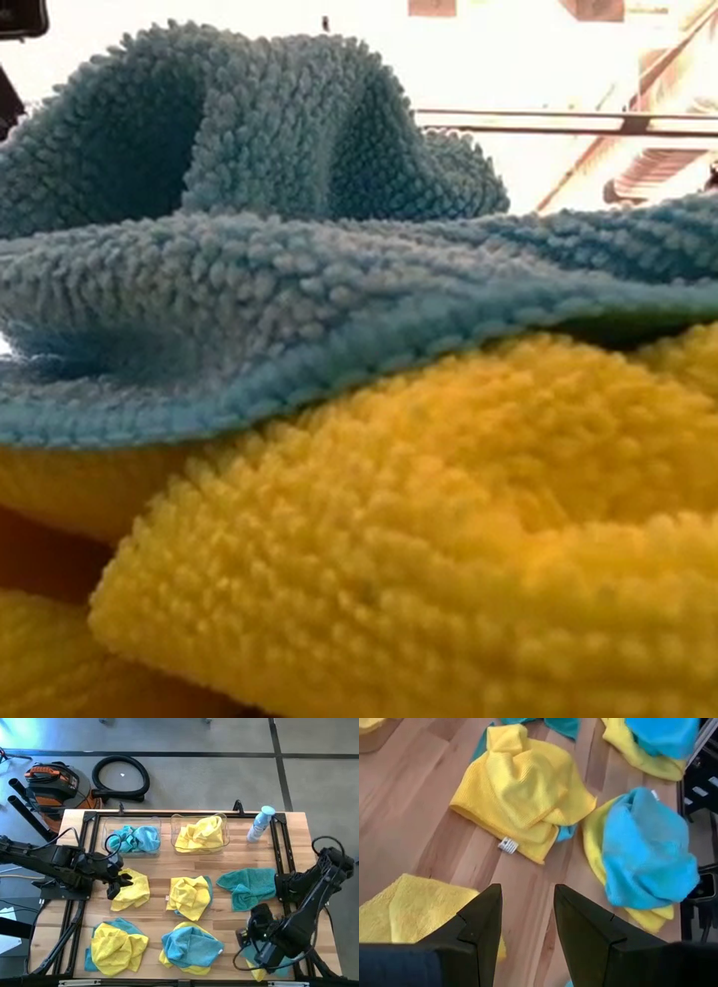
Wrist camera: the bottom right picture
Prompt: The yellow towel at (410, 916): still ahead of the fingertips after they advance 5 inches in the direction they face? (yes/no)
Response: no

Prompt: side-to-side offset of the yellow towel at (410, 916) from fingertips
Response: left by 10.3 centimetres

